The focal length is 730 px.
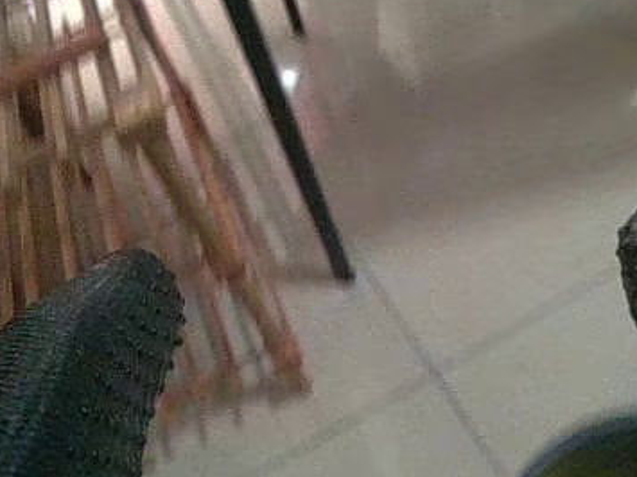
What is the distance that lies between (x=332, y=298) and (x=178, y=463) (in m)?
0.255

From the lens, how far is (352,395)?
31.77 inches

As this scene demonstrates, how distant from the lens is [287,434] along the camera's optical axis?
79.7cm

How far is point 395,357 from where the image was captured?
82.0cm

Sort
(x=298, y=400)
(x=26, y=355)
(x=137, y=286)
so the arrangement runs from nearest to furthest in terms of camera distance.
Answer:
1. (x=26, y=355)
2. (x=137, y=286)
3. (x=298, y=400)

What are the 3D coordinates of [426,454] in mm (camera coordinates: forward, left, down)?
(751, -112, 224)

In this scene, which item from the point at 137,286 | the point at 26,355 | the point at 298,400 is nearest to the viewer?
the point at 26,355

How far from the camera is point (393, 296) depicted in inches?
34.11

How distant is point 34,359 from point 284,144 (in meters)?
0.693

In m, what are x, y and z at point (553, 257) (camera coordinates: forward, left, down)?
(0.843, -0.276, 0.023)

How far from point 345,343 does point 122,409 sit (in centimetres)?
77.1

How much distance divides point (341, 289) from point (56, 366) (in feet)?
2.695

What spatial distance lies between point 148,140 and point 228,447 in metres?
0.412

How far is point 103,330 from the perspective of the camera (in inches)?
3.14

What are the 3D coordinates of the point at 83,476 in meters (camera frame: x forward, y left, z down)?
(0.072, 0.023, 0.023)

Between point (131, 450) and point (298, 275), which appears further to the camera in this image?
point (298, 275)

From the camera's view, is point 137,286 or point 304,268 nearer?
point 137,286

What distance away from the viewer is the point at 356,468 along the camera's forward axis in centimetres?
76.0

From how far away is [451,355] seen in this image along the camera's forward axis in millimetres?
806

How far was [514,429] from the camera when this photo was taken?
2.438 feet

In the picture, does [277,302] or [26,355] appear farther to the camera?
[277,302]

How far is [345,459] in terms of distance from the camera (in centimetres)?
76.7

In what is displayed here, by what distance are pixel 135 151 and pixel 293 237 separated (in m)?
0.436
